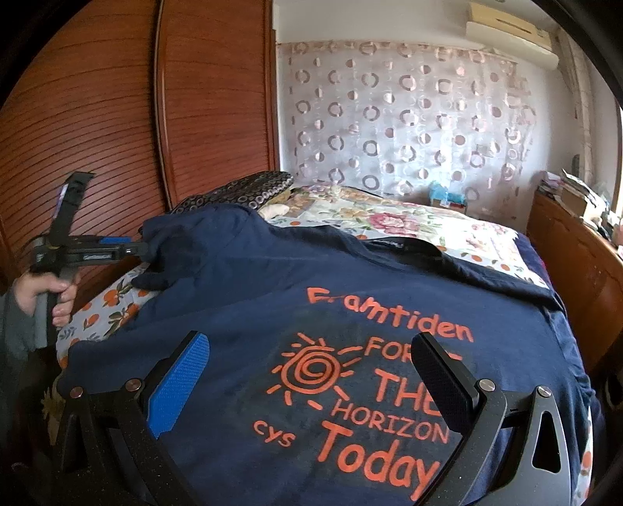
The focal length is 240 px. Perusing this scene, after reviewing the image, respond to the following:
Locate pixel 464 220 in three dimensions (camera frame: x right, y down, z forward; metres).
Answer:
(0.820, -0.236, 1.100)

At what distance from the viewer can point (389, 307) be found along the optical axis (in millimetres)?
276

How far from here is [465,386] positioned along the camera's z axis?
0.202 feet

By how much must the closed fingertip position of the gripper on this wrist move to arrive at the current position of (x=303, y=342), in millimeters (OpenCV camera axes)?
(-9, 43, 107)

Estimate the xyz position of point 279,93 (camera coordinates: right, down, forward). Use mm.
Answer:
(-266, -1439, 1654)

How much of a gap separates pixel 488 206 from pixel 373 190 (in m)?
0.951

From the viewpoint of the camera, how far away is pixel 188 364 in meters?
0.086

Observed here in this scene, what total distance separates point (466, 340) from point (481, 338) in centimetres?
2.3

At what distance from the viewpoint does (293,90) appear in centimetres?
160.6

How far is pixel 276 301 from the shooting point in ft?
0.930

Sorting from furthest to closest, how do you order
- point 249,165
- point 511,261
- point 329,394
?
point 249,165
point 511,261
point 329,394

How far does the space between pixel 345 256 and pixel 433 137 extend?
1651 millimetres

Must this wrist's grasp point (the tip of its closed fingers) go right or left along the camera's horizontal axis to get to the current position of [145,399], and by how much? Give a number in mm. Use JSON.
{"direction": "left", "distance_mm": 55}

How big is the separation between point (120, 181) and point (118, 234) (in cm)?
16.1

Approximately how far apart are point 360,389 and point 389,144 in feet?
6.011

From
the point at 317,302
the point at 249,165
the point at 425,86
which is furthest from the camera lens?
the point at 425,86

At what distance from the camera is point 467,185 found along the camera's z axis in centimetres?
148.1

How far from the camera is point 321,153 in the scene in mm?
1858

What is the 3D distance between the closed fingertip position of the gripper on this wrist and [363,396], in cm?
10.5

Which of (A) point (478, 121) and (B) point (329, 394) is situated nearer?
(B) point (329, 394)

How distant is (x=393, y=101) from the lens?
55.51 inches

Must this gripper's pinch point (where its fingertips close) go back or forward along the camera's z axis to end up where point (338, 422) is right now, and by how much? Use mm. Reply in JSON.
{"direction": "forward", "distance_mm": 36}

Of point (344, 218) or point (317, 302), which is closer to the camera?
point (317, 302)

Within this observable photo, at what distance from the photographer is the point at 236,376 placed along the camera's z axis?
200 mm

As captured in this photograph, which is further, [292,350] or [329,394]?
[292,350]

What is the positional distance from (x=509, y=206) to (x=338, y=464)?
2034mm

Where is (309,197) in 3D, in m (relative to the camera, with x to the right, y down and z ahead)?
(-0.011, -0.364, 1.285)
